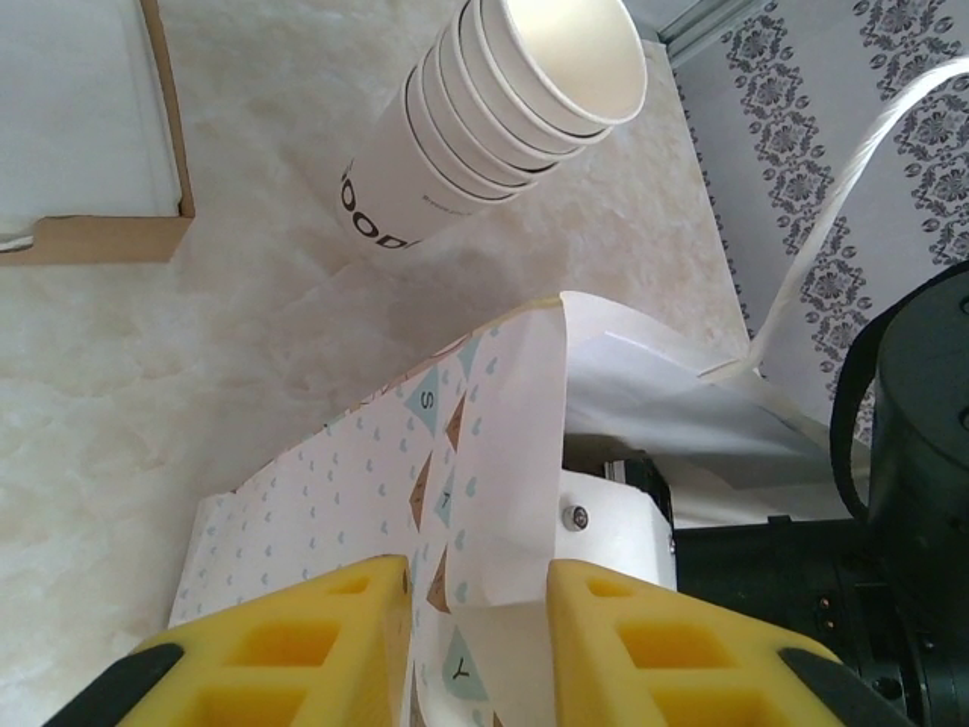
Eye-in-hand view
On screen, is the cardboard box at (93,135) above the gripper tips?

Yes.

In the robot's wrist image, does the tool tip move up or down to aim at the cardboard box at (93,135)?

Up, in the image.

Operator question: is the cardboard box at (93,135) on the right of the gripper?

No

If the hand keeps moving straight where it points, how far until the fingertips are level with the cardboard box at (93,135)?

Approximately 21.2 cm.

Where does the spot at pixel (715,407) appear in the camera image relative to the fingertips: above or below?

In the camera image, the spot at pixel (715,407) is above the fingertips.

